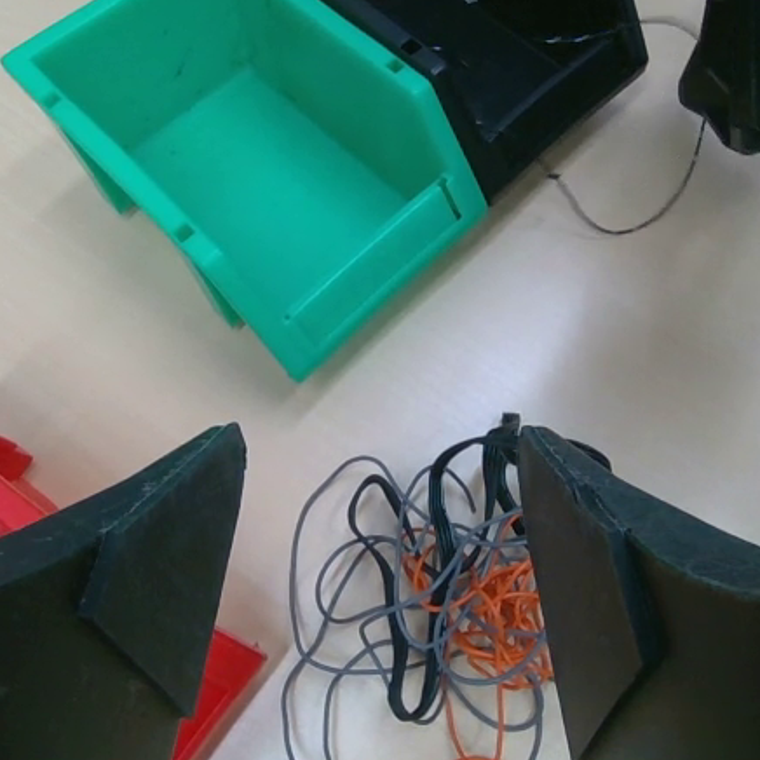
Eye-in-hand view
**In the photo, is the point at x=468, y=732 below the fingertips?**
Yes.

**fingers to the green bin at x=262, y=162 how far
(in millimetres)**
The gap is 252 millimetres.

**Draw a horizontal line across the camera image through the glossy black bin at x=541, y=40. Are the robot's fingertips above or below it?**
In the camera image, the robot's fingertips are below the glossy black bin at x=541, y=40.

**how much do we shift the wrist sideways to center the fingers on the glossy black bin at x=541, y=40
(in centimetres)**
Around 8.2 centimetres right.

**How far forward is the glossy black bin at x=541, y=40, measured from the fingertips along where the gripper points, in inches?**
11.5 inches more.

